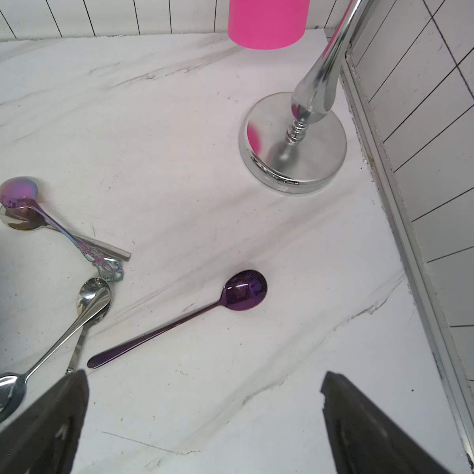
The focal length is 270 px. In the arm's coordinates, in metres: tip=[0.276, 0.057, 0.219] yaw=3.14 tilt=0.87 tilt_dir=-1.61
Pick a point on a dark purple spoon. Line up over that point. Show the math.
Dark purple spoon: pixel (245, 290)
Where the gripper would land: (197, 368)
Error right in the picture ~ 0.050 m
Error up in the picture ~ 0.073 m
Picture right, in the arm's axes = (cos(yaw), sin(yaw)) = (cos(3.14), sin(3.14)) = (-1.000, 0.002)
Picture up, in the arm's axes = (-sin(yaw), cos(yaw)) = (-0.002, -1.000)
Move = error right * picture right + error up * picture up = 0.050 * (-1.000, 0.002) + 0.073 * (-0.002, -1.000) = (-0.050, -0.073) m
Target = tip + move = (0.276, 0.057) + (-0.050, -0.073) = (0.226, -0.016) m
Length of the move = sqrt((-0.050)**2 + (-0.073)**2) = 0.088 m
Lined up before the move (within 0.02 m)? 0.088 >= 0.02, so no
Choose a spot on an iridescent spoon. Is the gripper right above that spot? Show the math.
Iridescent spoon: pixel (18, 190)
Where the gripper would land: (197, 368)
Error right in the picture ~ -0.227 m
Error up in the picture ~ 0.190 m
Picture right, in the arm's axes = (cos(yaw), sin(yaw)) = (cos(3.14), sin(3.14)) = (-1.000, 0.002)
Picture up, in the arm's axes = (-sin(yaw), cos(yaw)) = (-0.002, -1.000)
Move = error right * picture right + error up * picture up = -0.227 * (-1.000, 0.002) + 0.190 * (-0.002, -1.000) = (0.227, -0.190) m
Target = tip + move = (0.276, 0.057) + (0.227, -0.190) = (0.503, -0.133) m
Length of the move = sqrt(0.227**2 + (-0.190)**2) = 0.296 m
Lined up (within 0.02 m)? 0.296 >= 0.02, so no
